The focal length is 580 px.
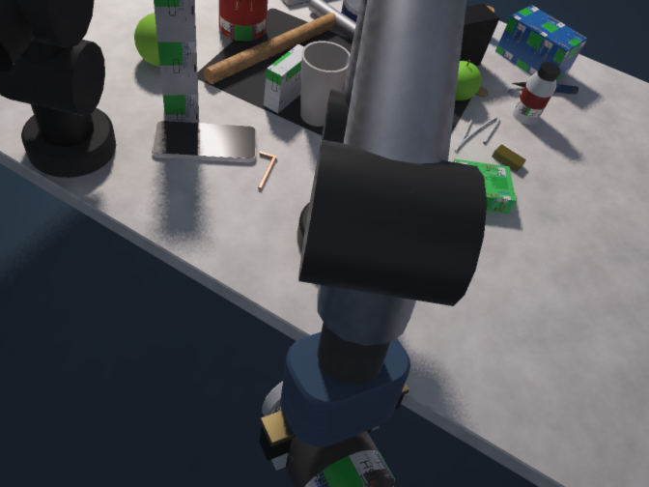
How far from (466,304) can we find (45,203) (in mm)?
1282

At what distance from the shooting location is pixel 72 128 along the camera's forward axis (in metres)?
0.700

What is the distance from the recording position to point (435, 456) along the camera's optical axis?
1.302m

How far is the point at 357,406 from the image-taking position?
1.270ft

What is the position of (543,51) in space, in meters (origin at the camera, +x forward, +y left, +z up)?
(0.977, -0.367, 0.322)

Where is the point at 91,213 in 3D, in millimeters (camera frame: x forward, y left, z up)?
(722, 296, 39)

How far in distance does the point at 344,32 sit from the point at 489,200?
415 mm

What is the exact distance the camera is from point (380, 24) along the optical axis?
0.326 metres

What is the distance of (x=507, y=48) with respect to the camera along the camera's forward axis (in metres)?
1.023

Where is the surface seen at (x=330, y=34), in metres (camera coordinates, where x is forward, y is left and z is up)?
(1.003, -0.011, 0.364)

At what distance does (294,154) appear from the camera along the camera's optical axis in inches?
32.11

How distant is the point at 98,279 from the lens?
56.78 inches

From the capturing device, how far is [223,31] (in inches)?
37.14

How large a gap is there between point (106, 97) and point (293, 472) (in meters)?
0.616

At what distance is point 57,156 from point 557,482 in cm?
67.6

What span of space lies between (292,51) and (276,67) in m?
0.046

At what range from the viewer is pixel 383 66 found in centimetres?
31.4

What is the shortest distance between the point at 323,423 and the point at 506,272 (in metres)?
0.434
